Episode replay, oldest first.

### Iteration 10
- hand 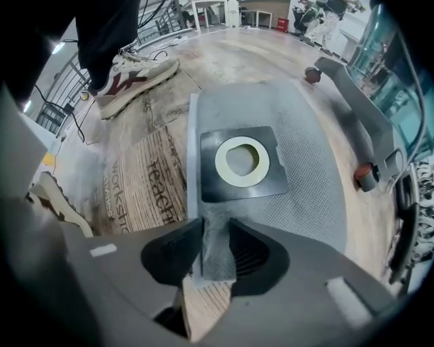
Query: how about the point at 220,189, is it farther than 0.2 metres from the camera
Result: No

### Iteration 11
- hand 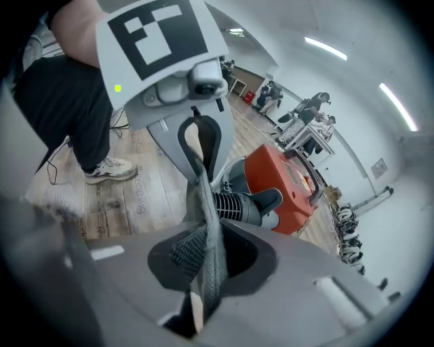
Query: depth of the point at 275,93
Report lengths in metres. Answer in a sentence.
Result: I'd estimate 3.051 metres.
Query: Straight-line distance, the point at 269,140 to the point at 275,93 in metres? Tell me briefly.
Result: 2.827 metres or so.
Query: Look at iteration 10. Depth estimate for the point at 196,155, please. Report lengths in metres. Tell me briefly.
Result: Looks like 0.140 metres.
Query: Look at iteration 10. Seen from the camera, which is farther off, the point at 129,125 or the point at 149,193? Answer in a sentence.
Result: The point at 129,125 sits farther back.
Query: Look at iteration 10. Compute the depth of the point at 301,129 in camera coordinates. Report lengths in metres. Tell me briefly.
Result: 0.120 metres, roughly.
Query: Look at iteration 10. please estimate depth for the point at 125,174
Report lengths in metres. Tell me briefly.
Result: Roughly 0.149 metres.
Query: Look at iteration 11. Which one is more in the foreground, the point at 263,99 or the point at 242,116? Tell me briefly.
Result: Should be the point at 242,116.
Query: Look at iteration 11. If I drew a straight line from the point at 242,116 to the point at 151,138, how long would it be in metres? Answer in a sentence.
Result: That's roughly 2.006 metres.
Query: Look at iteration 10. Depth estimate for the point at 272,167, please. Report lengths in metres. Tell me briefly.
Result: 0.115 metres.
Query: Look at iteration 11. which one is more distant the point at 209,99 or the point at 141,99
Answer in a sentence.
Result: The point at 209,99 is deeper.
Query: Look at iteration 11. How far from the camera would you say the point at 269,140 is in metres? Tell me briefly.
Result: 1.876 metres.
